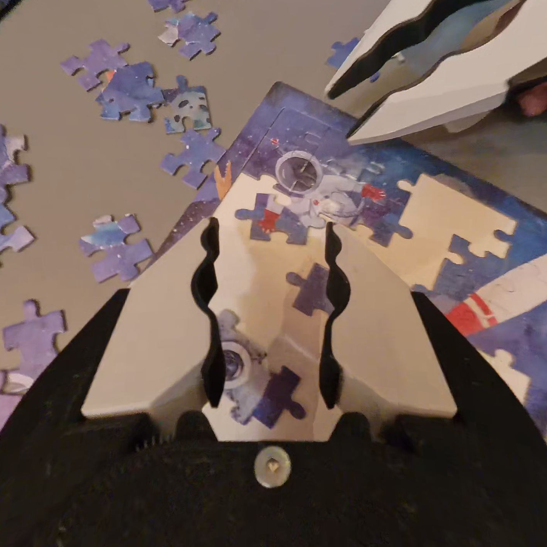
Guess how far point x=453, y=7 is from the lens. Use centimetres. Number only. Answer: 13.0
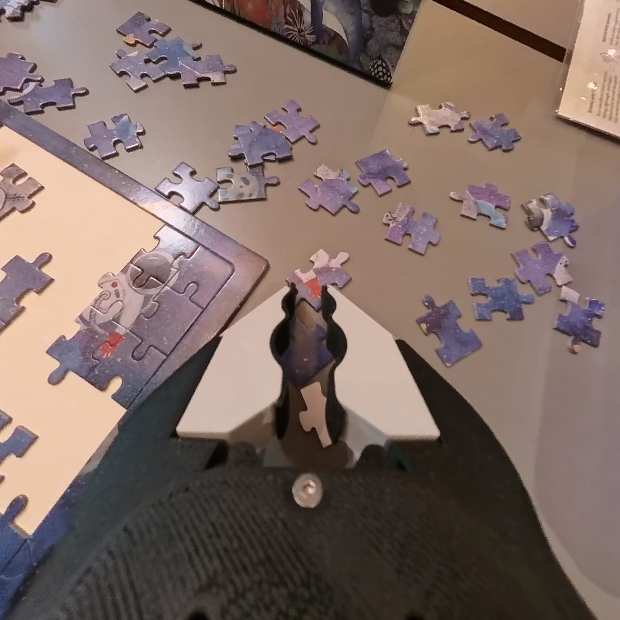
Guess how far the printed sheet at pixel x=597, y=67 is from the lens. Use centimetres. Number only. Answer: 22.3
